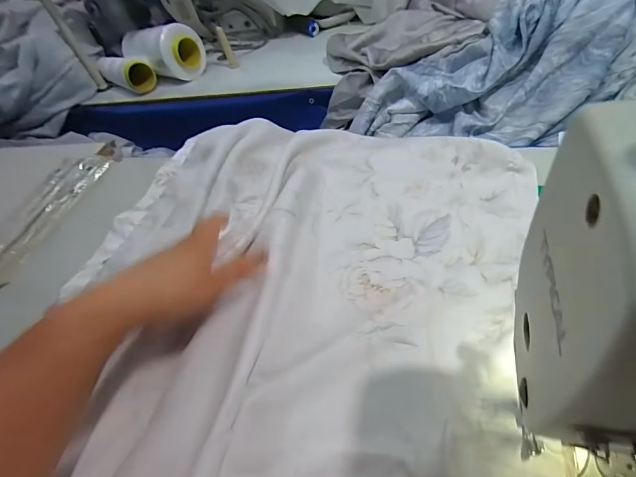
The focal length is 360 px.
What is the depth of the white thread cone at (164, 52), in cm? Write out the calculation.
Endpoints: (122, 40), (207, 59)
True span ≈ 17.1 cm
Apparent span = √((207 - 122)² + (59 - 40)²) = 87 px
Distance = focal length · true span / apparent span = 360 · 17.1 / 87 = 70.8 cm
